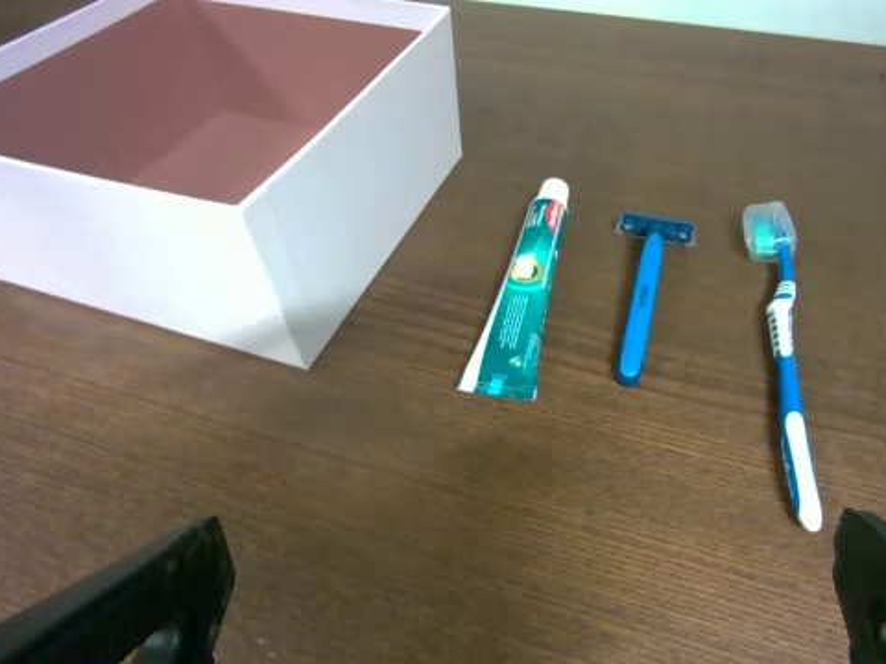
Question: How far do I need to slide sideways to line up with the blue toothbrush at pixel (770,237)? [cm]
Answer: The lateral move that lines the hand up with the blue toothbrush at pixel (770,237) is 13.6 cm right.

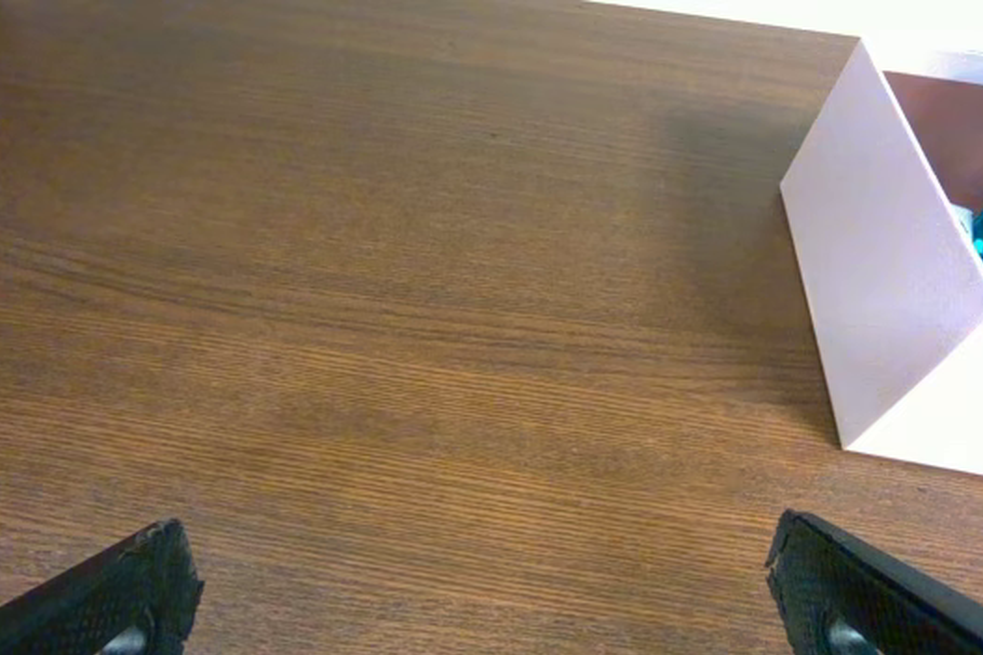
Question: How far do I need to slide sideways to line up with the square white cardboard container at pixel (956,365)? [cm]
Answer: The lateral move that lines the hand up with the square white cardboard container at pixel (956,365) is 16.0 cm right.

